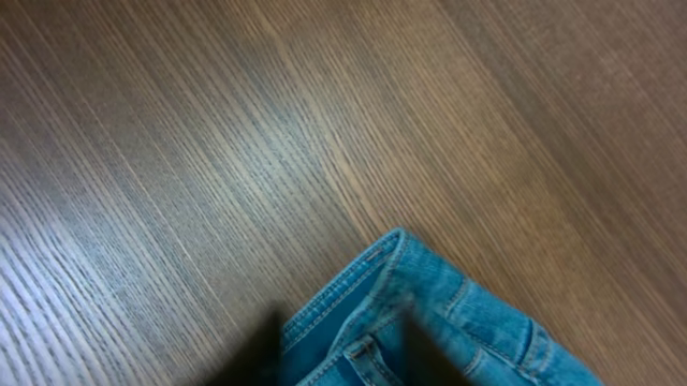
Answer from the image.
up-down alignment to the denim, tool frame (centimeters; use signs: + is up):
-5.8
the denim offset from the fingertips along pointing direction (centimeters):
4.6
